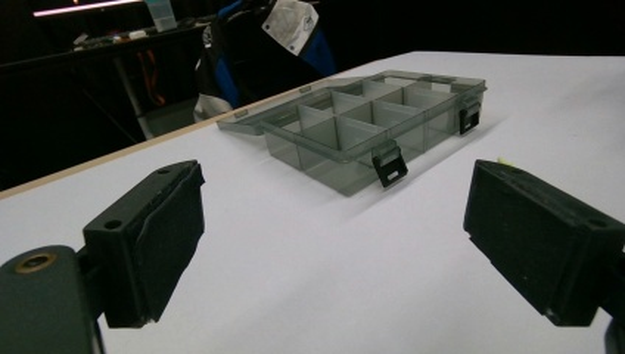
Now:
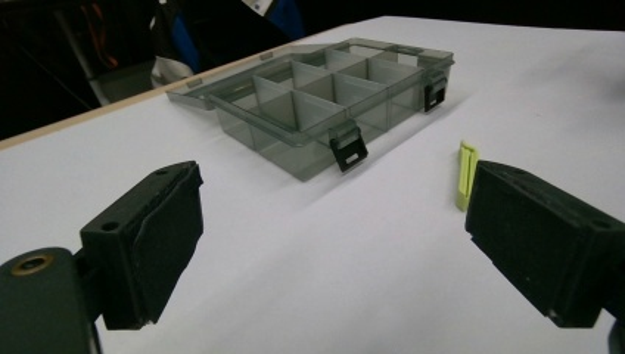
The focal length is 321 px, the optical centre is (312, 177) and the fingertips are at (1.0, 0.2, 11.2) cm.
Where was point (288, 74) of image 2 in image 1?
[328, 103]
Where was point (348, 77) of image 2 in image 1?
[386, 103]
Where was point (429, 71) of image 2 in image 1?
[463, 96]
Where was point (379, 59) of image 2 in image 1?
[414, 88]
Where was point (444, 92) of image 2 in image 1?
[478, 116]
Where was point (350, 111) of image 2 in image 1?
[390, 132]
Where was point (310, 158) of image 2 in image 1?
[353, 176]
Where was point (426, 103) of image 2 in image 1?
[461, 127]
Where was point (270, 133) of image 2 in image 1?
[318, 152]
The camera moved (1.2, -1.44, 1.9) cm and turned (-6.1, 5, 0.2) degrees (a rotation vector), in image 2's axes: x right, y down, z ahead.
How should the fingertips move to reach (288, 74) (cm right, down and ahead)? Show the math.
Same point in image 1: (328, 103)
Lens distortion: small
With the camera's turn undone = (328, 103) rotated by (6.1, -5, -0.2) degrees = (300, 66)
Shift in x = 300 - 288 = 12 px
Pixels from centre = 300 - 312 = -12 px
Depth = (focal length × move right - pixels from centre × move ahead) / shift = (321 × 1.2 - (-12) × 1.9) / 12 = (385.2 - (-22.8)) / 12 = 408 / 12 = 34.0 cm
Right of the camera = (x - centre x) × depth / focal length = (288 - 312) × 34.0 / 321 = -2.5 cm
Down from the camera = (y - centre y) × depth / focal length = (74 - 177) × 34.0 / 321 = -10.9 cm
Offset = (right, down, depth) - fingertips = (-2.5, -10.9, 34.0) - (1.0, 0.2, 11.2) = (-3.5, -11.1, 22.8) cm
Would closing now pinch that exact spot? no
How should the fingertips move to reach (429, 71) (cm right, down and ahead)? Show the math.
Same point in image 1: (463, 96)
Lens distortion: small
With the camera's turn undone = (463, 96) rotated by (6.1, -5, -0.2) degrees = (434, 62)
Shift in y = 62 - 71 = -9 px, too small to triangulate
Estimated depth ≈ 27.9 cm
Right of the camera = (x - centre x) × depth / focal length = (429 - 312) × 27.9 / 321 = 10.2 cm
Down from the camera = (y - centre y) × depth / focal length = (71 - 177) × 27.9 / 321 = -9.2 cm
Offset = (right, down, depth) - fingertips = (10.2, -9.2, 27.9) - (1.0, 0.2, 11.2) = (9.2, -9.4, 16.7) cm
Would closing now pinch that exact spot? no
